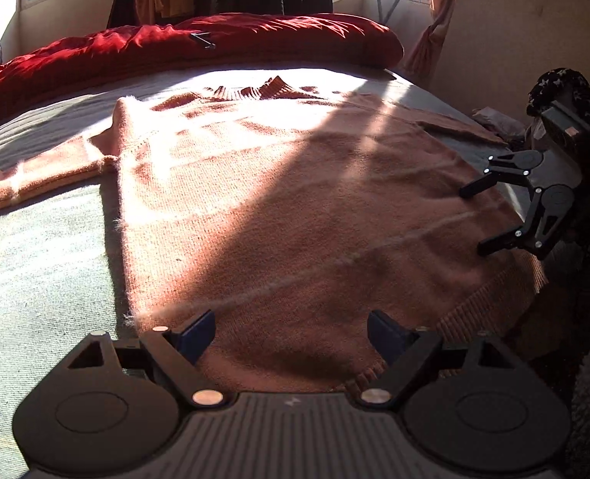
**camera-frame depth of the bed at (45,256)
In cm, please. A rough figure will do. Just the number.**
17

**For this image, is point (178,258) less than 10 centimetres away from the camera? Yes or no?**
No.

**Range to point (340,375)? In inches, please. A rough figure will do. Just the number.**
6

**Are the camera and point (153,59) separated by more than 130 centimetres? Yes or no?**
No.

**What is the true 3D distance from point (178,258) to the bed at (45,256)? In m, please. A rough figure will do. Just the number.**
0.13

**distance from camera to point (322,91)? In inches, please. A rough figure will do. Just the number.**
20

